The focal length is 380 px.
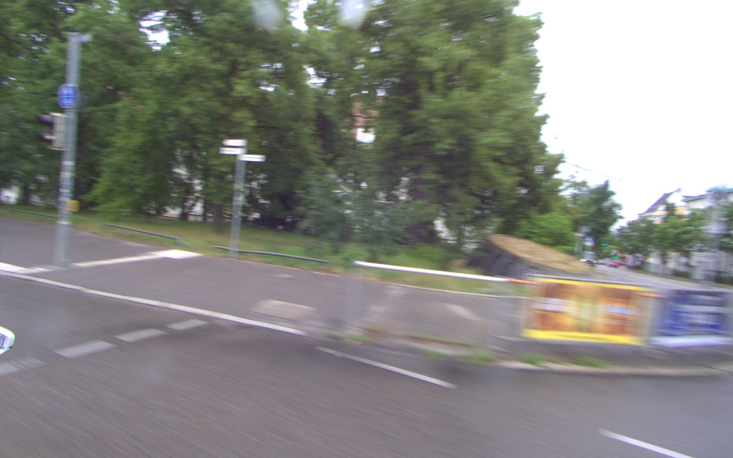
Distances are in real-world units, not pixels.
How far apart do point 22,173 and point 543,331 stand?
19988 millimetres

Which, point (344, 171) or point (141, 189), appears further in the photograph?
point (344, 171)

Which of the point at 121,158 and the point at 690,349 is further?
the point at 121,158

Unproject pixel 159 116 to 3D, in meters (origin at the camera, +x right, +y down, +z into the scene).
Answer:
(-6.51, -3.68, 11.73)

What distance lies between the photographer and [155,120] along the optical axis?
11.7 meters

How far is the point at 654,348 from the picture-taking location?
5.70 meters

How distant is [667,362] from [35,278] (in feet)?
33.2

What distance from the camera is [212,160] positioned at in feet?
39.5

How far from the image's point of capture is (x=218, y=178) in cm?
1315

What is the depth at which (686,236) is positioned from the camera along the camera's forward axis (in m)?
58.6

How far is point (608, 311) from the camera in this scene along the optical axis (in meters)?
5.52

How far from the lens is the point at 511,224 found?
19.8 m

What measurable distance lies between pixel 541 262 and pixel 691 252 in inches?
2229

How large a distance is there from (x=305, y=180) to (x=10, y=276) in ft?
32.3

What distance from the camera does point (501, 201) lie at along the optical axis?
1761cm

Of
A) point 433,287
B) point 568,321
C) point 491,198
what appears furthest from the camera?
point 491,198

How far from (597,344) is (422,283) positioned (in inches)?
177

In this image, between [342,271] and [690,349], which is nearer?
[690,349]

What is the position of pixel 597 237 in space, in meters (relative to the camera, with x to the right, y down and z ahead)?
(20.41, -0.13, 33.54)

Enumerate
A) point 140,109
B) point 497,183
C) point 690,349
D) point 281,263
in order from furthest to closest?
point 140,109
point 497,183
point 281,263
point 690,349

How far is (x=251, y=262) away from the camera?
964 cm

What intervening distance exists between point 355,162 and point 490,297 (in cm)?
1181

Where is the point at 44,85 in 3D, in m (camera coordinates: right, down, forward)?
(-11.14, -5.09, 12.96)
